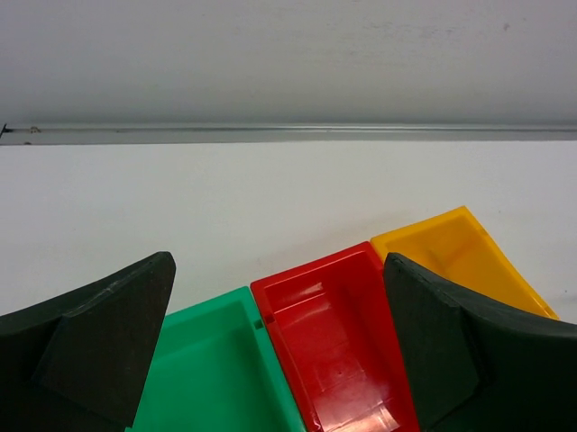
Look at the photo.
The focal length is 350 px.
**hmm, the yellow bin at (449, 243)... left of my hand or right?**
right

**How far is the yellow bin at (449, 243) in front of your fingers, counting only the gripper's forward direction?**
0.142 meters

